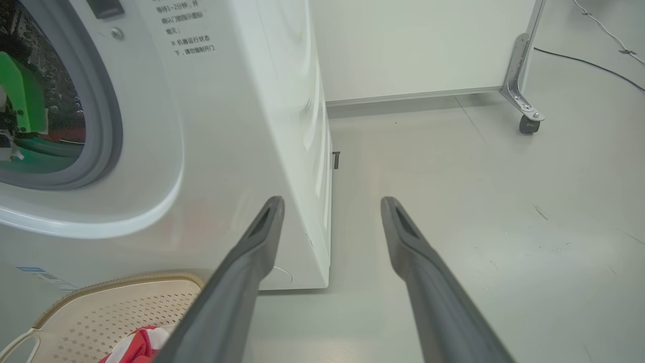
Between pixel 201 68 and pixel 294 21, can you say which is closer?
pixel 201 68

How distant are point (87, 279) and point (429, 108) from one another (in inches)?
41.21

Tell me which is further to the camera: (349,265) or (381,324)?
(349,265)

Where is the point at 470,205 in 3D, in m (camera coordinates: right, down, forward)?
(0.344, 0.022, 0.568)

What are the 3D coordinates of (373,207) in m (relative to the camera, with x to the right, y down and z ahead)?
(0.127, 0.028, 0.607)

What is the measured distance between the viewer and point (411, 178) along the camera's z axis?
659 mm

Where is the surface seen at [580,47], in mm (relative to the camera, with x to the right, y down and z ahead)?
(1212, -691, 1084)

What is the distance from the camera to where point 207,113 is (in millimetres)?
205

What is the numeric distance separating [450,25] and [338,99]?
364 millimetres

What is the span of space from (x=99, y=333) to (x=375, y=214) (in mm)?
574

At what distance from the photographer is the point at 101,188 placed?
0.979 ft

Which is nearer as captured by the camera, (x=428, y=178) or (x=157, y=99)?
(x=157, y=99)

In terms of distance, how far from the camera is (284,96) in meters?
0.259

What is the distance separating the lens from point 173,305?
0.420 meters

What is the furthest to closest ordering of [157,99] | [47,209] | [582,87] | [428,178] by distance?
[582,87] → [428,178] → [47,209] → [157,99]

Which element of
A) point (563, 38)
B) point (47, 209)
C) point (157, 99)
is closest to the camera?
point (157, 99)

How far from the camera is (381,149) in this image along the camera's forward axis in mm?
768

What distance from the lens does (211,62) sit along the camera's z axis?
0.176 m

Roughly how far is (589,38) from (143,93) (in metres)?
1.896

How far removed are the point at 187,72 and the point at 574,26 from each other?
203.4 cm

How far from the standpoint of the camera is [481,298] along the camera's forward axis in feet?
1.392

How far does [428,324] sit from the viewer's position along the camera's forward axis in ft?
0.230

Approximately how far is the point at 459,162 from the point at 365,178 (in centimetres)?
26.0
